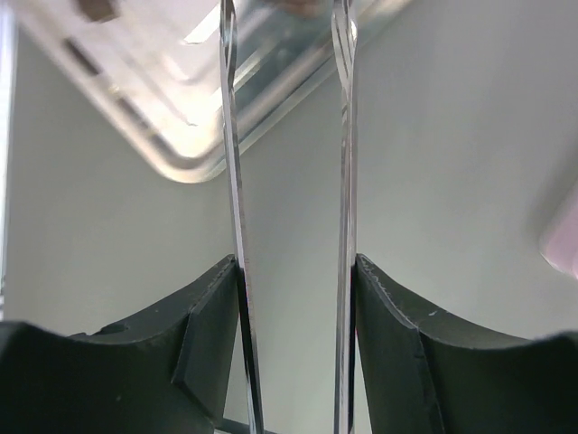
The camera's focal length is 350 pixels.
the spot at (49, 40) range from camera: 11 inches
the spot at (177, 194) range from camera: 12 inches
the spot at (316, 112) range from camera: 11 inches
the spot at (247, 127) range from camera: 11 inches
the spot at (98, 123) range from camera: 12 inches
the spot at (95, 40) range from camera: 11 inches
